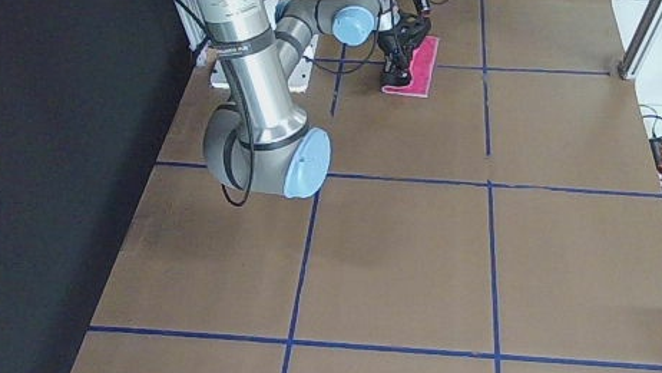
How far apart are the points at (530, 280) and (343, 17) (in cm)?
65.7
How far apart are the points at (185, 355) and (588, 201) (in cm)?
91.9
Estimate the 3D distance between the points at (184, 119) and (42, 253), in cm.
47.6
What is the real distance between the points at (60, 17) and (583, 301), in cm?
115.3
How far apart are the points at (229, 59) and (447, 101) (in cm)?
76.3
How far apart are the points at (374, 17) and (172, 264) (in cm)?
66.7
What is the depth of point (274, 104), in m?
0.787
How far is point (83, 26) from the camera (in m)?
1.067
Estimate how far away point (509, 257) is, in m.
1.132
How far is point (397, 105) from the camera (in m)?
1.396
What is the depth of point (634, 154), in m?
1.301
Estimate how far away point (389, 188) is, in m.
1.234
